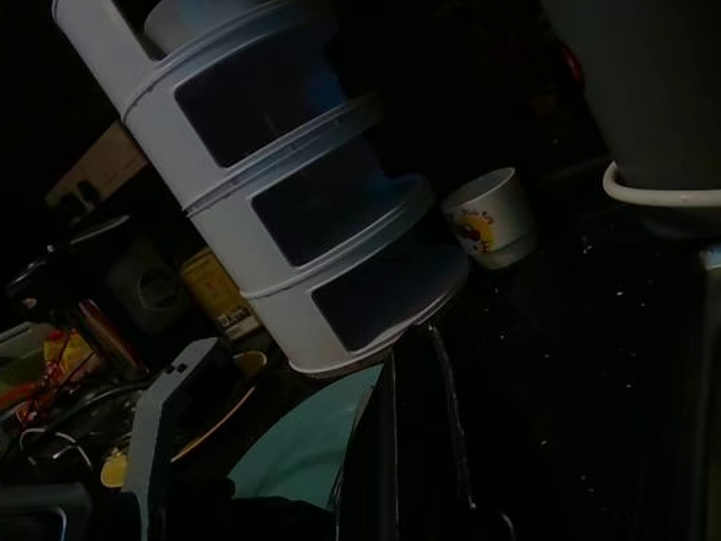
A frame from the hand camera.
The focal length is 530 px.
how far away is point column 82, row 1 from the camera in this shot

430 mm

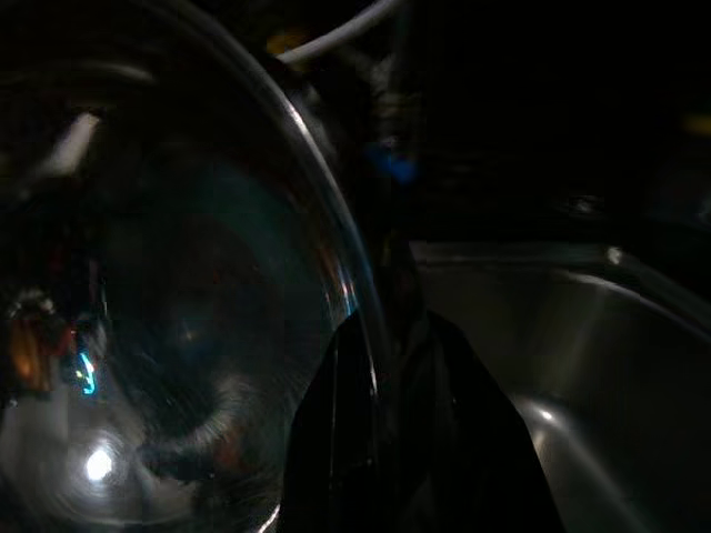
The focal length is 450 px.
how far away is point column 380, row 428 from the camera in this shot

67 mm

